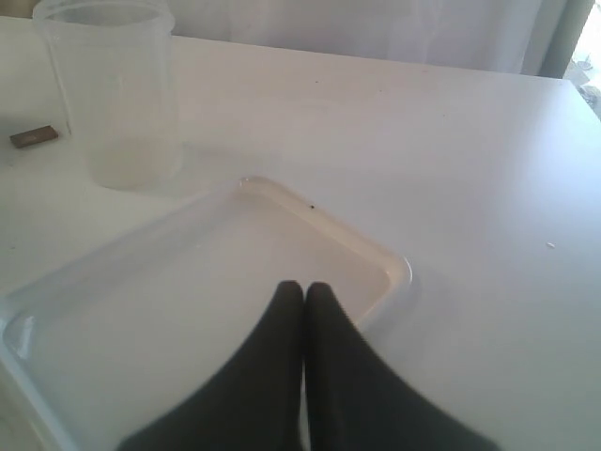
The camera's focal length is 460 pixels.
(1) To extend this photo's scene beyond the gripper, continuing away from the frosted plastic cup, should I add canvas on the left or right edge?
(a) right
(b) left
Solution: a
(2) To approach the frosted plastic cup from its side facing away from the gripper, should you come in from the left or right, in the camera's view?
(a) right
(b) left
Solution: b
